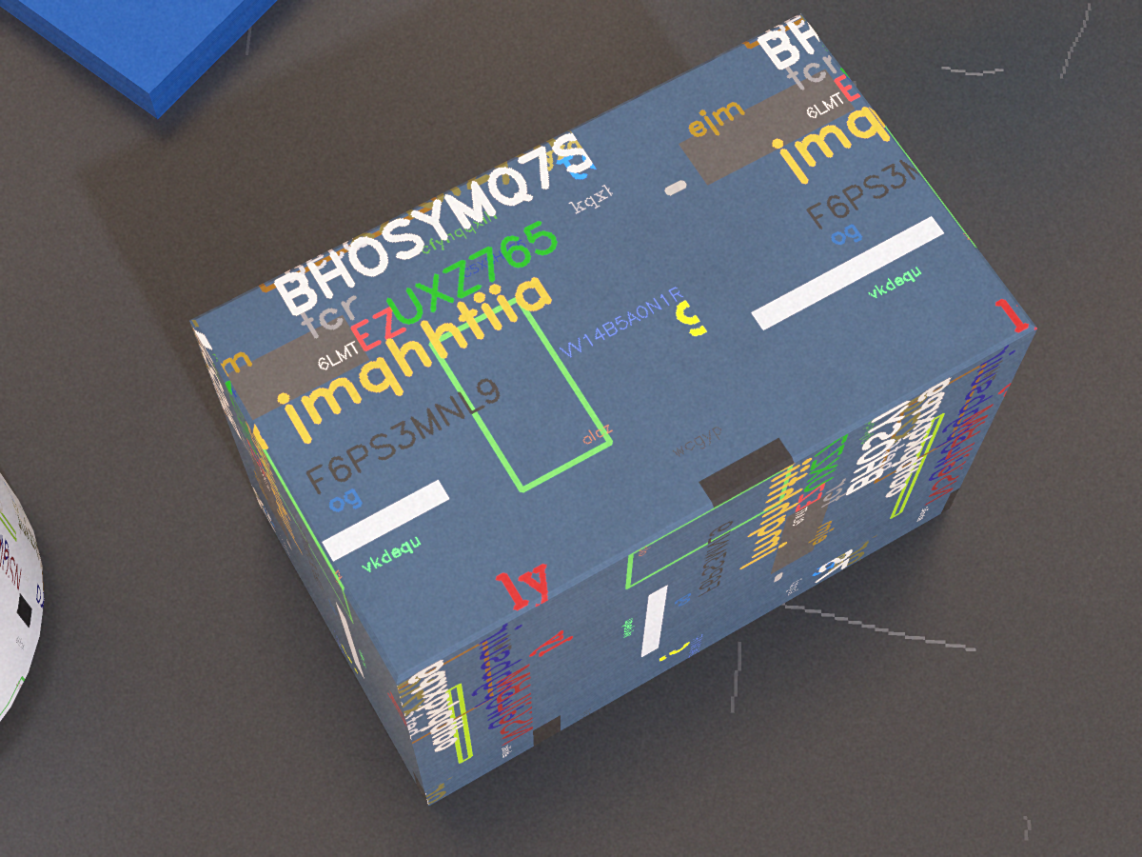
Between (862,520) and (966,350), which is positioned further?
(862,520)

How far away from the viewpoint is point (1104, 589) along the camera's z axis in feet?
1.239

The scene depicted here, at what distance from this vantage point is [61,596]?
376 mm

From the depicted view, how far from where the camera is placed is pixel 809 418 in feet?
1.001

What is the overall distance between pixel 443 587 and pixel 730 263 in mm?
68

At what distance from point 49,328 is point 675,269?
145mm

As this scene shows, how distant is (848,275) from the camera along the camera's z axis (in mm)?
315

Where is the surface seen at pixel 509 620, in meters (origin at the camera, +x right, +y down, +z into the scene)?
(-0.009, 0.028, 0.293)

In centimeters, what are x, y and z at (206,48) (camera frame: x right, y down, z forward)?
(-7.5, -7.8, 41.6)

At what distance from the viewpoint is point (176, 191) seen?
0.410 m

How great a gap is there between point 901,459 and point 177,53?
0.574 feet

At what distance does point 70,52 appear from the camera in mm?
421

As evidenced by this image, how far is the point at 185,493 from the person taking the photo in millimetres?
384

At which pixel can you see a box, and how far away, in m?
[615, 398], 0.306 m

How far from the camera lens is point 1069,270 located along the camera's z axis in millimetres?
404

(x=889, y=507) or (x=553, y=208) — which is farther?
(x=889, y=507)

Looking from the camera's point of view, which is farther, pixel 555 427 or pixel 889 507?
pixel 889 507
